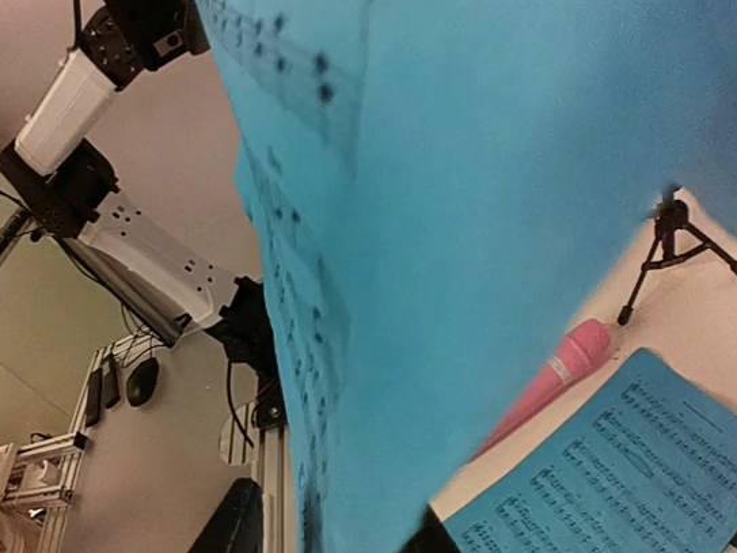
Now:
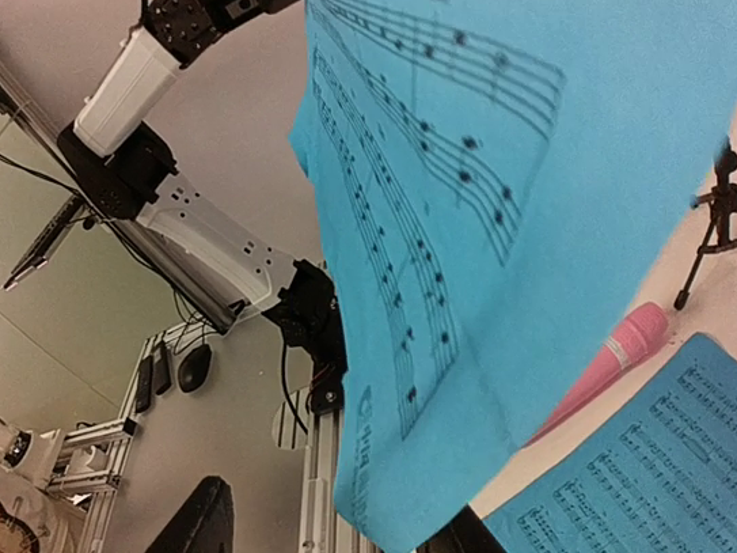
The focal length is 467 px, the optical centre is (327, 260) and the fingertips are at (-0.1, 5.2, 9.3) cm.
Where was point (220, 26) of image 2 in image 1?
[148, 63]
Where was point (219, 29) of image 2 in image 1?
[147, 66]
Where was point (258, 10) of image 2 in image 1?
[184, 48]
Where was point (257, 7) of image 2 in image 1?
[183, 46]
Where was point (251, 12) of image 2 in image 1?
[178, 50]
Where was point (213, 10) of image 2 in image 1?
[141, 47]
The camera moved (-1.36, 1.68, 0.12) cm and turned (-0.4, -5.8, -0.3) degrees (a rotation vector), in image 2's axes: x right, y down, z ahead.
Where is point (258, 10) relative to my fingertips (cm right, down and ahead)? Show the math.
Same point in image 1: (184, 48)
Lens distortion: too large to triangulate
Depth ≈ 22.0 cm
Right of the camera ≈ -3.6 cm
Down from the camera ≈ -13.1 cm
Offset = (right, down, depth) - fingertips = (-3.6, -13.1, 22.0) - (-0.1, 5.2, 9.3) = (-3.5, -18.3, 12.7) cm
Between the fingers? no
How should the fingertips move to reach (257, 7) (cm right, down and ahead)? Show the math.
Same point in image 1: (183, 46)
Lens distortion: too large to triangulate
Depth ≈ 21.7 cm
Right of the camera ≈ -3.6 cm
Down from the camera ≈ -13.1 cm
Offset = (right, down, depth) - fingertips = (-3.6, -13.1, 21.7) - (-0.1, 5.2, 9.3) = (-3.5, -18.3, 12.4) cm
Between the fingers? no
